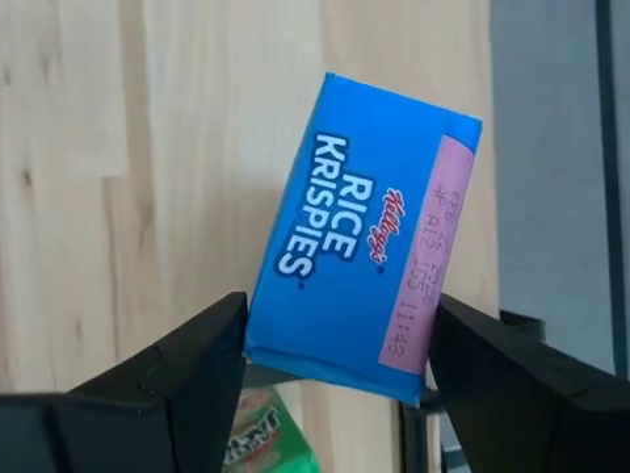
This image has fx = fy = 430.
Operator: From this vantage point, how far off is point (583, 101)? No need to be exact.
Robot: Maybe 149 cm.
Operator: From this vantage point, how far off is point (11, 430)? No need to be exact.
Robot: Maybe 3 cm.
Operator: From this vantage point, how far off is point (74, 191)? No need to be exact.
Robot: Maybe 32 cm.
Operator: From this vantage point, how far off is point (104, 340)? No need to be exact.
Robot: Maybe 33 cm.
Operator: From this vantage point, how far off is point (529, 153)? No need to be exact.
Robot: Maybe 143 cm.
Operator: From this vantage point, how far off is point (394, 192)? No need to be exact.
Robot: Maybe 10 cm.
